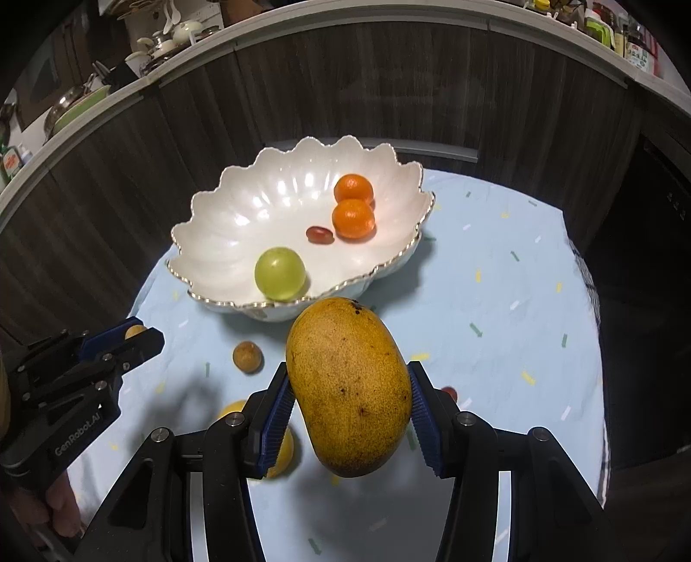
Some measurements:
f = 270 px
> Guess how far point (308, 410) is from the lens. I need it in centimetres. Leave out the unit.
9.4
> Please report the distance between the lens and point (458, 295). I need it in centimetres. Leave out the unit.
23.8
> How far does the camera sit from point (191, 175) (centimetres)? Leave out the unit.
80.4
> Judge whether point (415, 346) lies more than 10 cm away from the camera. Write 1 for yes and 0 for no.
1
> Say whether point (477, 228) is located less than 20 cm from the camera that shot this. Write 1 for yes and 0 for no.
0
